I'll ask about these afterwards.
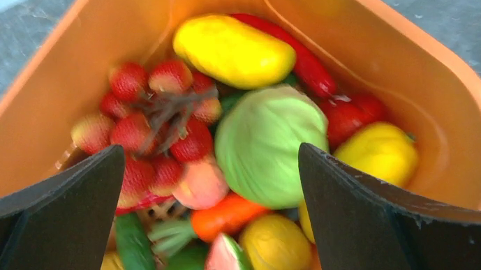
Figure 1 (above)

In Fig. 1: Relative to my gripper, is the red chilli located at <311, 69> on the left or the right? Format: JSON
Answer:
{"answer": "right"}
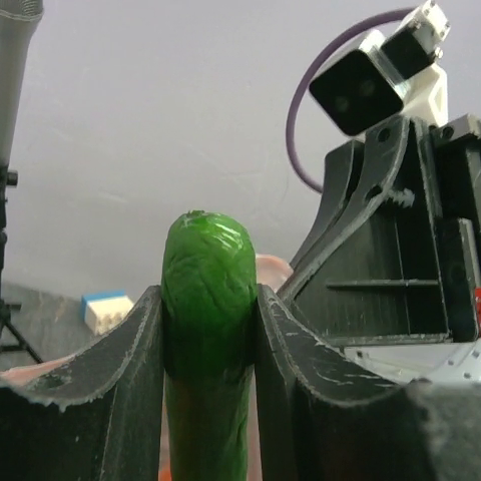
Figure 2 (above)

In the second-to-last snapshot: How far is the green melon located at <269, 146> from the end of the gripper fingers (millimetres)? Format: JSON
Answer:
{"answer_mm": 76}
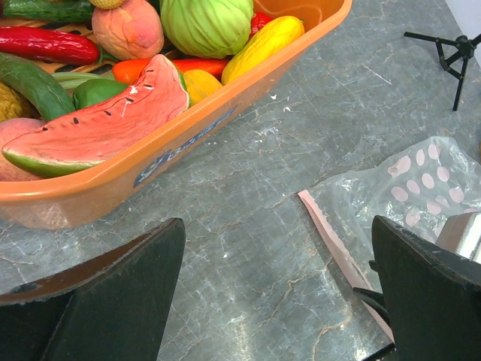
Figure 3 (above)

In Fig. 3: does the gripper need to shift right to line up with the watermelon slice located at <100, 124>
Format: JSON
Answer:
{"answer": false}
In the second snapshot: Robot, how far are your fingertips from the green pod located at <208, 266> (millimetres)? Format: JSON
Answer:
{"answer_mm": 37}
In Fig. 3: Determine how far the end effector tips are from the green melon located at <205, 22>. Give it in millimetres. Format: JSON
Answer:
{"answer_mm": 238}
